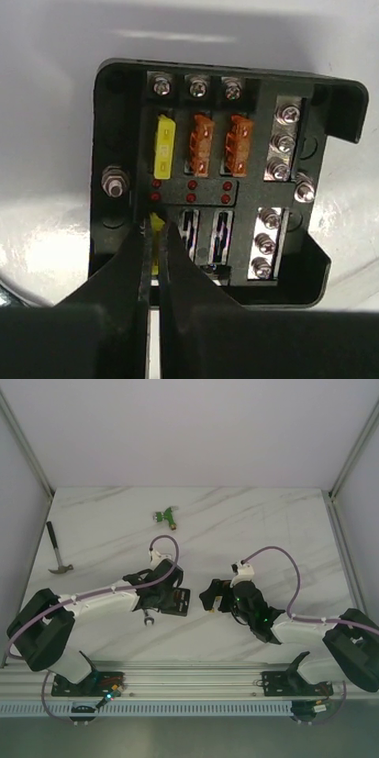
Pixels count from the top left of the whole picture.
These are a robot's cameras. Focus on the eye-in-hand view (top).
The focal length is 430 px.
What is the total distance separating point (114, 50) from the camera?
15.2 cm

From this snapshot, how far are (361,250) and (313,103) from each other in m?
0.087

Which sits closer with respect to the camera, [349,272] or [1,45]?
[1,45]

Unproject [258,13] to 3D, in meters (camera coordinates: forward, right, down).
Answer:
(0.158, 0.025, -0.065)

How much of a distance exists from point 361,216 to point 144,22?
0.415ft

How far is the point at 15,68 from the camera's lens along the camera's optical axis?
147 millimetres

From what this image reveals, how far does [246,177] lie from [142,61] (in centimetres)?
5.4

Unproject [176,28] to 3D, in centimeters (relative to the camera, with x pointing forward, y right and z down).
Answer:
(15.4, -0.5, -5.8)

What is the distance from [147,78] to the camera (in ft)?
0.447

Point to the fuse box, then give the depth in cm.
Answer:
(228, 190), 15.3 cm

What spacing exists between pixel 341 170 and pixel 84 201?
0.359ft

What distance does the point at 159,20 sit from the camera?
151 mm

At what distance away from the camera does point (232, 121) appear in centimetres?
14.5

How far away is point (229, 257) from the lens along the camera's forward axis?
16.3 cm

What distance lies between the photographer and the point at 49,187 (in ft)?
0.542

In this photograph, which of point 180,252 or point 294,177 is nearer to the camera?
point 180,252

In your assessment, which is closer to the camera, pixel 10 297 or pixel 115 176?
pixel 115 176

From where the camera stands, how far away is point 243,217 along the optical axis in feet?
0.517
